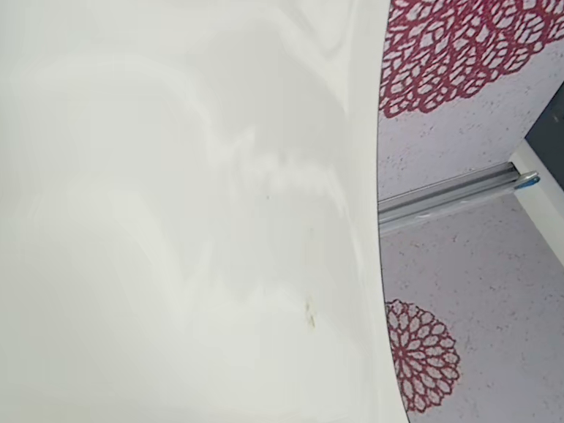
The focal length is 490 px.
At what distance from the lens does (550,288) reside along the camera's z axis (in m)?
0.87

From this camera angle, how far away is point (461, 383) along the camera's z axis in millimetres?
791

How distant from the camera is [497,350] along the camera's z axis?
817 mm

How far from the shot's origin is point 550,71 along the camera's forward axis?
764 mm

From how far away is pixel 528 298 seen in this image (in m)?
0.86

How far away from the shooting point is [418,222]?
36.42 inches

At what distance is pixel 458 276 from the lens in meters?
0.88

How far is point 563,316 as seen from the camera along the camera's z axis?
0.84 m

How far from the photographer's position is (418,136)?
2.567 ft
